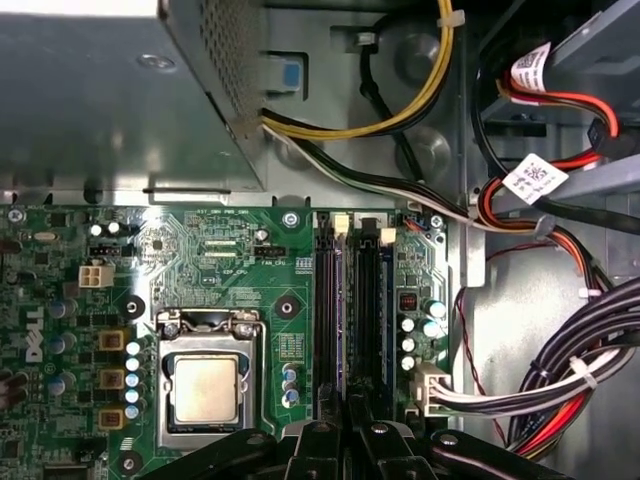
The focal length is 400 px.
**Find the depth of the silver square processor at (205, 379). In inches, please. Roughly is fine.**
About 7 inches

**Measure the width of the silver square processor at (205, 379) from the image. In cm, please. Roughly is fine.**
About 3 centimeters

